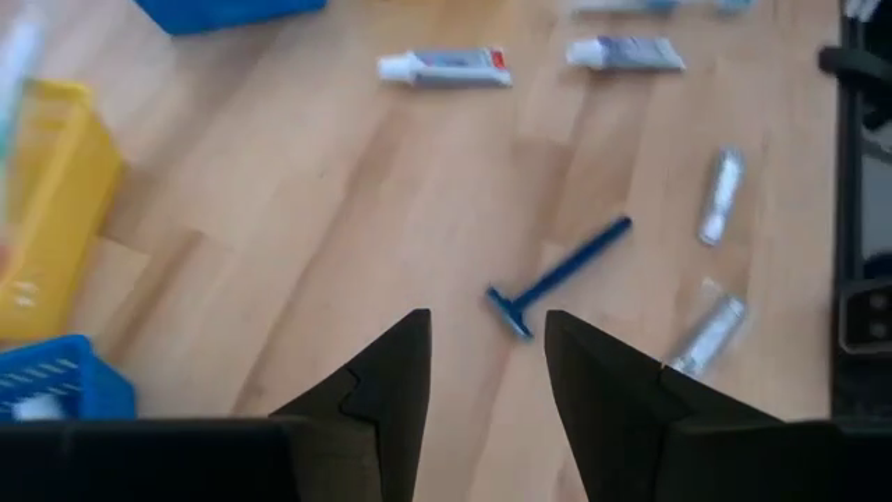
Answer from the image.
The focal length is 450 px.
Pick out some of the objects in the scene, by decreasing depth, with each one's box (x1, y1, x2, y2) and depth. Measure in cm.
1. small toothpaste tube: [566, 36, 686, 71]; 34.6 cm
2. small toothpaste tube: [378, 49, 512, 88]; 33.7 cm
3. small toothpaste tube: [698, 148, 746, 247]; 32.4 cm
4. clear plastic packet: [666, 279, 750, 381]; 28.5 cm
5. small silver tube: [669, 296, 746, 379]; 27.7 cm
6. black plastic tray: [829, 18, 892, 417]; 27.1 cm
7. yellow plastic basket: [0, 81, 123, 340]; 24.5 cm
8. blue plastic basket: [0, 335, 135, 423]; 21.8 cm

